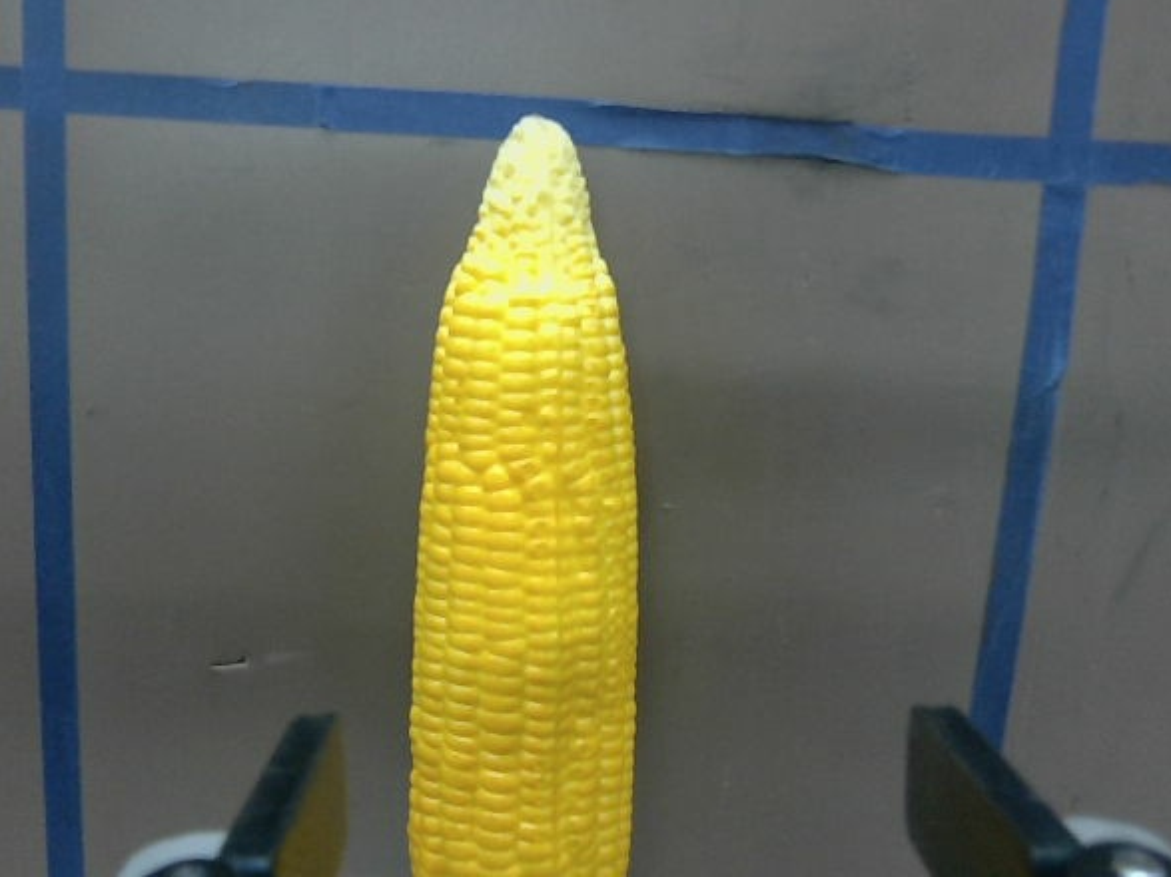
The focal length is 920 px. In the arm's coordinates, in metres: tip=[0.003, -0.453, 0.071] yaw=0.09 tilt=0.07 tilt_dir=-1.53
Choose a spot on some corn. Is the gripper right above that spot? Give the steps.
Corn: at (525, 622)
Spot straight below the gripper: (606, 653)
Gap right in the picture ≈ -0.016 m
Gap up in the picture ≈ 0.008 m
Picture right, in the arm's axes = (cos(yaw), sin(yaw)) = (cos(0.09), sin(0.09)) = (0.996, 0.090)
Picture up, in the arm's axes = (-sin(yaw), cos(yaw)) = (-0.090, 0.996)
Move = gap right × picture right + gap up × picture up = -0.016 × (0.996, 0.090) + 0.008 × (-0.090, 0.996) = (-0.017, 0.007) m
New position = tip + move = (0.003, -0.453) + (-0.017, 0.007) = (-0.014, -0.446) m
Length of the move = √((-0.017)² + 0.007²) = 0.018 m
Lined up (within 0.02 m)? 0.018 < 0.02, so yes
